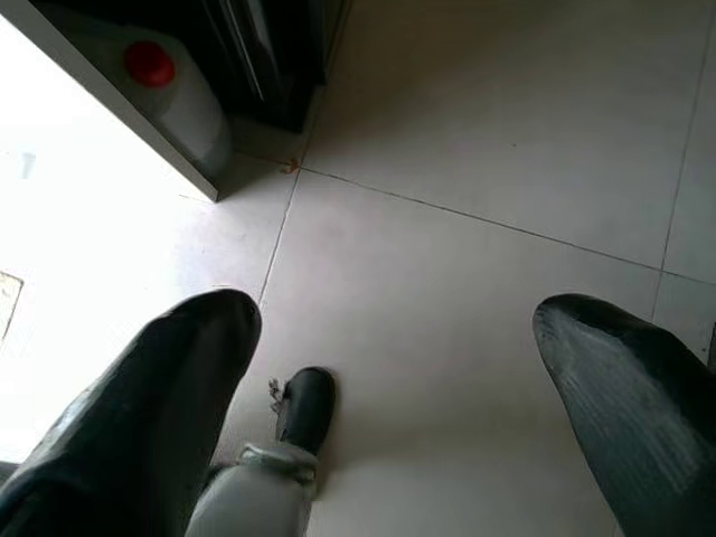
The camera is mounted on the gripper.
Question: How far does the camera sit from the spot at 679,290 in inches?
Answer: 28.0 inches

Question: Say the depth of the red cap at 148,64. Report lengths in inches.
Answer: 18.7 inches

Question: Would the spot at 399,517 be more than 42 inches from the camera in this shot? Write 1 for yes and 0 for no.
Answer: 0

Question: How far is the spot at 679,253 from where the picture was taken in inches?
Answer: 28.7 inches

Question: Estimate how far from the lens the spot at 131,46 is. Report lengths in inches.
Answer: 18.6 inches

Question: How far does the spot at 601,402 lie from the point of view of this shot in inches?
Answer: 3.0 inches

